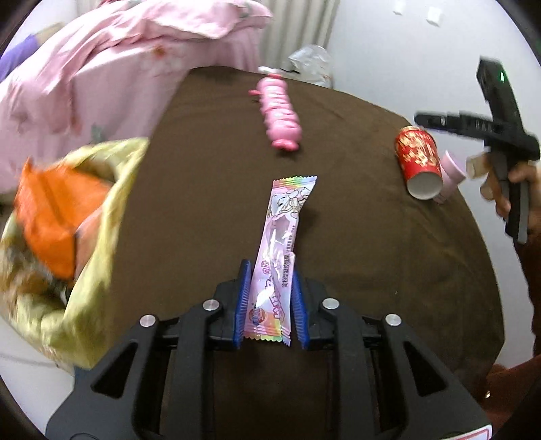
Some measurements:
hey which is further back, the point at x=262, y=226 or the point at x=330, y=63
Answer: the point at x=330, y=63
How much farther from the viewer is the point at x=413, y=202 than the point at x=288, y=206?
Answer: 73 mm
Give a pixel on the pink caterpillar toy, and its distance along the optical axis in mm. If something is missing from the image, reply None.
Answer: x=280, y=112, 205 mm
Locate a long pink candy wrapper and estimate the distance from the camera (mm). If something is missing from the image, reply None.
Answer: x=283, y=237, 129 mm
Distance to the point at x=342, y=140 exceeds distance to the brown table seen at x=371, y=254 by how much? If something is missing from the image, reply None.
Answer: 85 mm
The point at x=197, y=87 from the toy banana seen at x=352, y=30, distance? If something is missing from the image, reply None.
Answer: None
